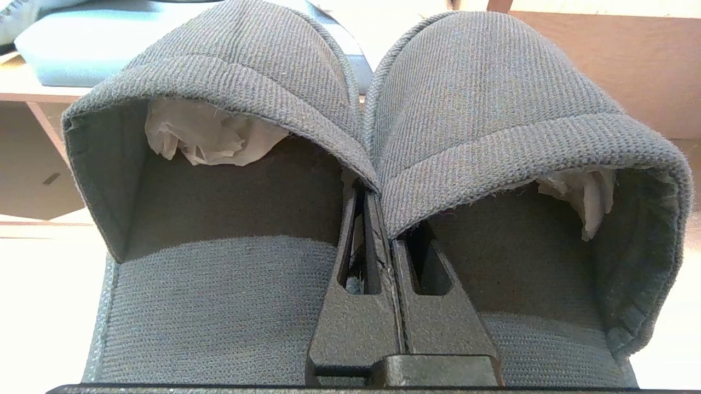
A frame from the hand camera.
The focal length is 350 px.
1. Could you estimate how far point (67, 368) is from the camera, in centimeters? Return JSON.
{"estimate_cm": 71.2}
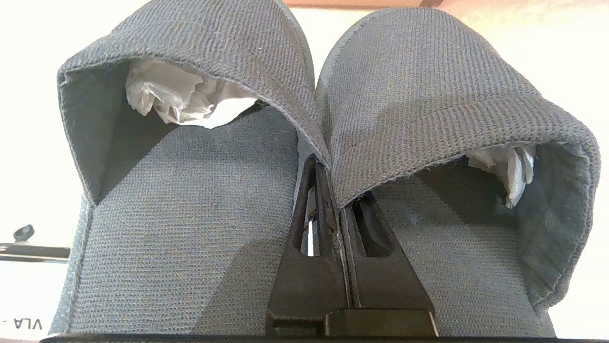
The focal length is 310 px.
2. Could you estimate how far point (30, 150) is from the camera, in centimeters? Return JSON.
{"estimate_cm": 57.5}
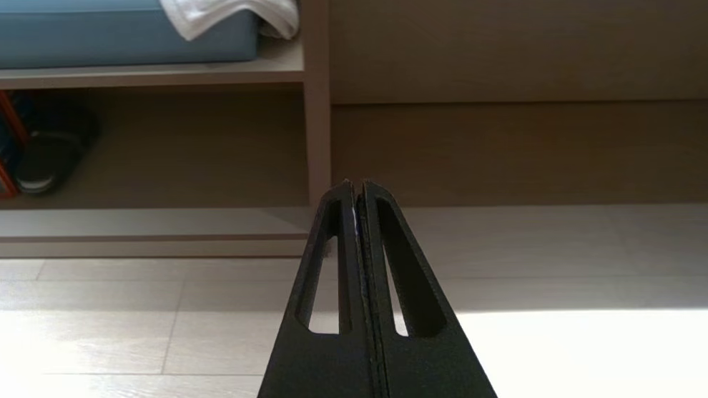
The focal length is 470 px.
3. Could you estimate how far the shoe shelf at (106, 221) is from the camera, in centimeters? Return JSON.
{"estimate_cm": 89.2}
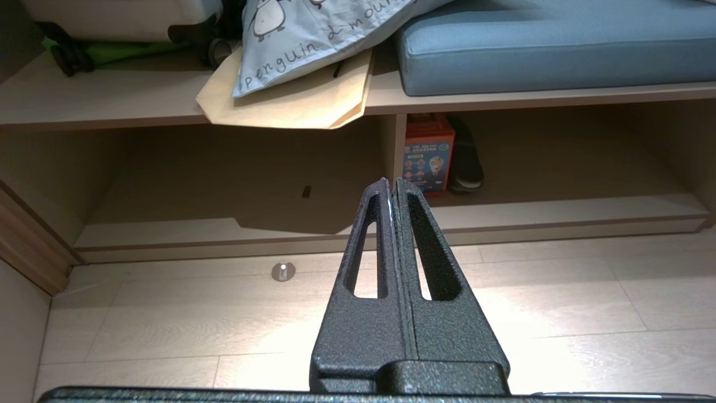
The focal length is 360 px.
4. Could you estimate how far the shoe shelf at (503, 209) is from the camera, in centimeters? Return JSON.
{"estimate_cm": 91.2}
